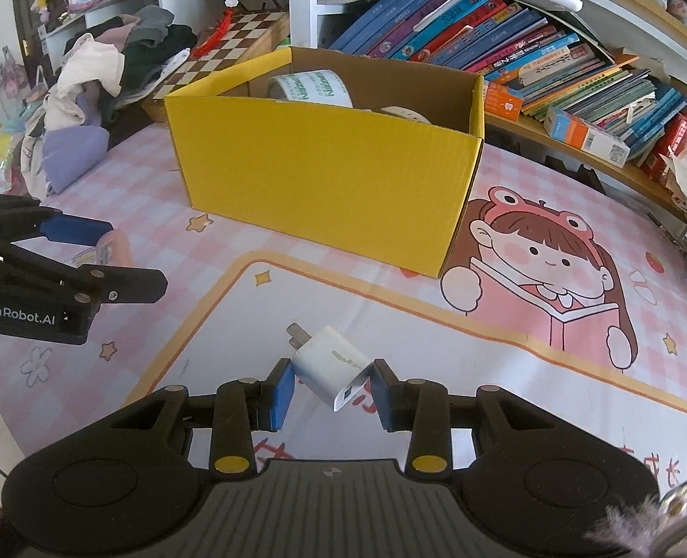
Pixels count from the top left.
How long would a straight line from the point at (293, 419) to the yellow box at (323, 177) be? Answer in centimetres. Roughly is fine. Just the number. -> 15
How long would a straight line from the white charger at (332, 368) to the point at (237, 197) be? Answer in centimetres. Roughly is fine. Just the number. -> 19
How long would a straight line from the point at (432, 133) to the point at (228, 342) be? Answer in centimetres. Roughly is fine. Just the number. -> 18
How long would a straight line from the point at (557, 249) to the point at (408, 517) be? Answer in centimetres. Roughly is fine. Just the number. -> 32
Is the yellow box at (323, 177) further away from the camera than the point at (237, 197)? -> No
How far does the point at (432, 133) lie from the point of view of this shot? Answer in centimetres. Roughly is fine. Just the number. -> 17
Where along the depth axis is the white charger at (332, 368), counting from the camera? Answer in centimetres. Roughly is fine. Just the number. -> 13
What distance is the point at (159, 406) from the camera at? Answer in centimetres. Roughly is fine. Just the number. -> 8
